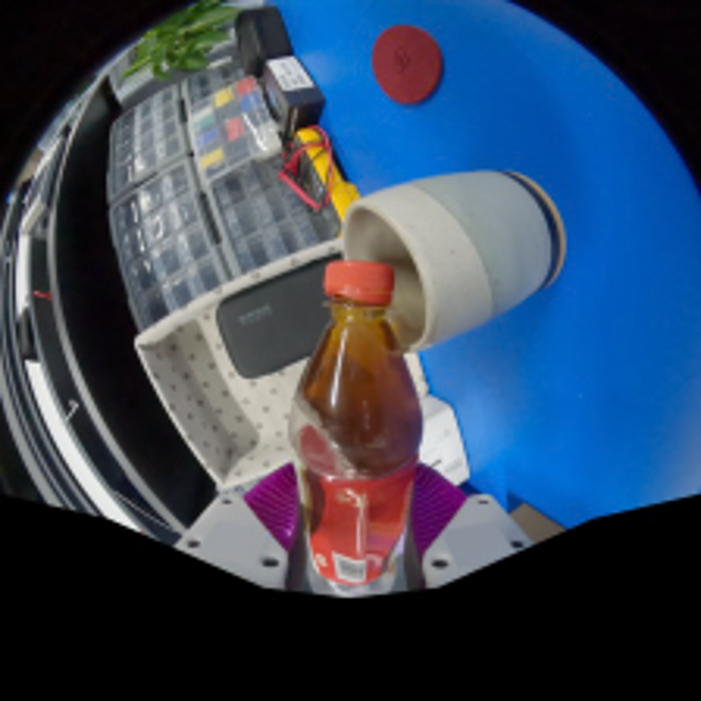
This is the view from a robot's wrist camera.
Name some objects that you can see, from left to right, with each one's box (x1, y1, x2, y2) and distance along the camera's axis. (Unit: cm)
clear plastic organizer box: [110, 160, 232, 329], 32.7 cm
clear plastic organizer box: [210, 156, 341, 275], 37.3 cm
black box: [216, 253, 341, 379], 31.3 cm
yellow multimeter: [294, 128, 360, 222], 29.0 cm
beige ceramic cup: [341, 172, 566, 350], 8.9 cm

